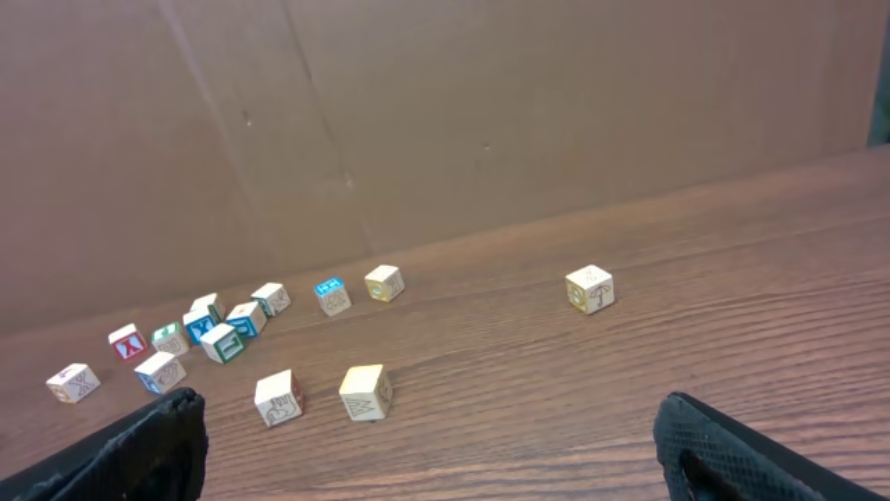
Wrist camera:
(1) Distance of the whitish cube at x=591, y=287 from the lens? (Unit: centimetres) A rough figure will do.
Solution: 40 centimetres
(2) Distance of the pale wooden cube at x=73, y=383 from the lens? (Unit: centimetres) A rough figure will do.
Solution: 49 centimetres
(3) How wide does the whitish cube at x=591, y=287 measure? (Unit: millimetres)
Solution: 43 millimetres
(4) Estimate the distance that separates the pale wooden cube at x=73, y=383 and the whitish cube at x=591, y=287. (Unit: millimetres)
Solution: 556 millimetres
